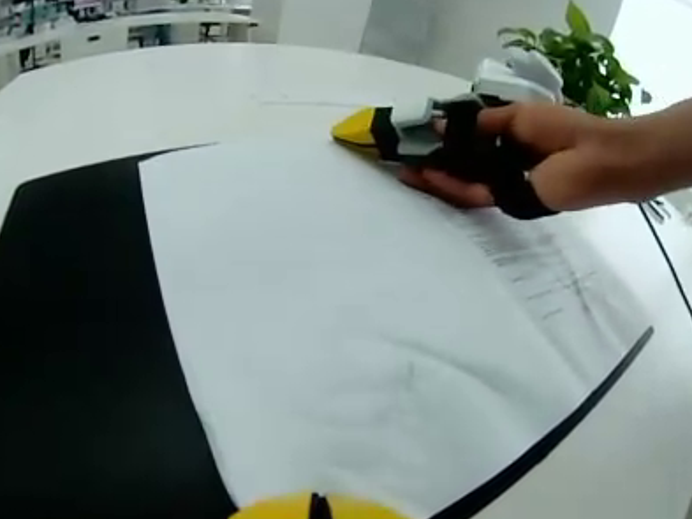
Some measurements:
Find the blank page. Give the pixel, then the depth in cm. -> (x=347, y=305), 18 centimeters
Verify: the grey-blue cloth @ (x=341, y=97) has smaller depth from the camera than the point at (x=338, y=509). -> This photo doesn't show any grey-blue cloth.
Range to the point at (x=421, y=491)? In cm, please. -> Around 12 centimeters
